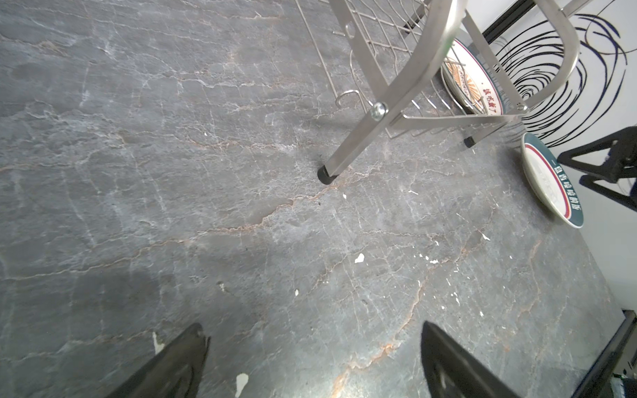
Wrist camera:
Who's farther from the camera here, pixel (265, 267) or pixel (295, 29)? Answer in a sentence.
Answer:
Of pixel (265, 267) and pixel (295, 29), the more distant from the viewpoint is pixel (295, 29).
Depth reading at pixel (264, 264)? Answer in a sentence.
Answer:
In camera coordinates, pixel (264, 264) has a depth of 159 mm.
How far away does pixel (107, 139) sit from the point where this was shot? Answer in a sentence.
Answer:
From where the picture was taken, pixel (107, 139) is about 138 mm away.
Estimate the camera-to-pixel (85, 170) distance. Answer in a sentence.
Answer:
The estimated depth of pixel (85, 170) from the camera is 128 mm.
